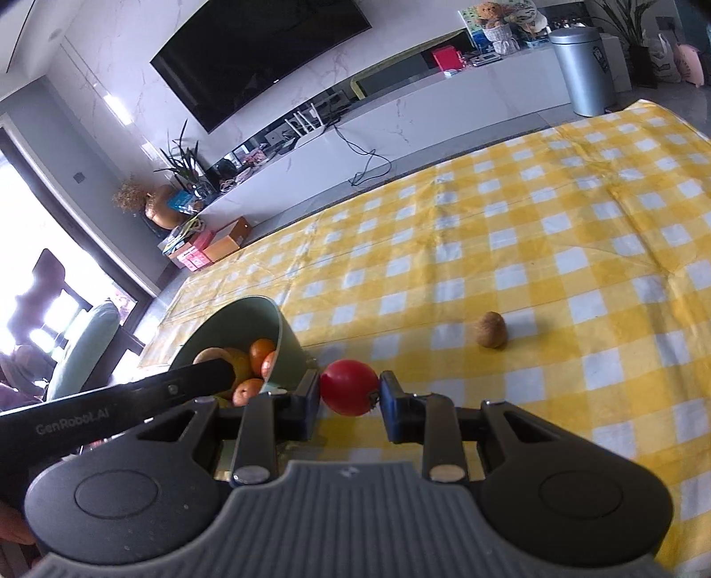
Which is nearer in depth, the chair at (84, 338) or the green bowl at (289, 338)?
The green bowl is closer.
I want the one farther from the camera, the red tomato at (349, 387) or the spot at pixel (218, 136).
Looks like the spot at pixel (218, 136).
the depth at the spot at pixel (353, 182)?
I'd estimate 173.0 cm.
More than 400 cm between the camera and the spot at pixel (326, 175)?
No
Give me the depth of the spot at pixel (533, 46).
Approximately 108.1 cm.
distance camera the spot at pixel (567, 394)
The depth is 19.2 cm.
